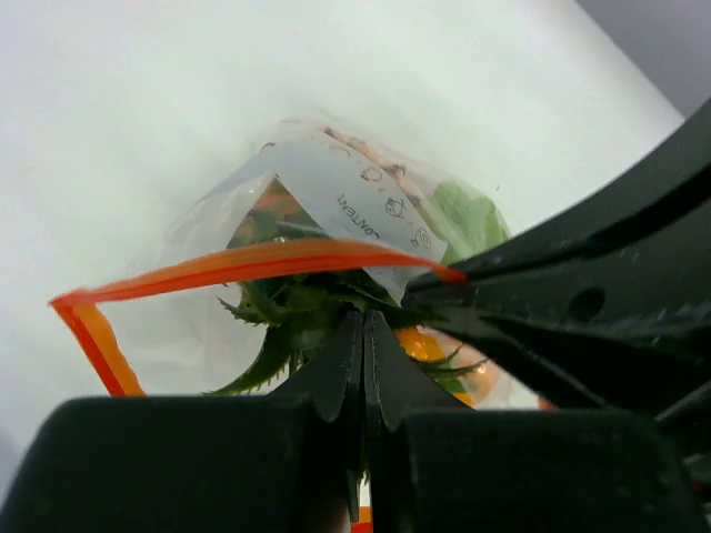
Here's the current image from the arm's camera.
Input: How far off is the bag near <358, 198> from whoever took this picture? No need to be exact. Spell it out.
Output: one hundred seventy millimetres
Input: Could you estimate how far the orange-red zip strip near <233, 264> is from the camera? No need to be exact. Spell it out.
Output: one hundred twenty-four millimetres
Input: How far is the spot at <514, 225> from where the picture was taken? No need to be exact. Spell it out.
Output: three hundred ninety-nine millimetres
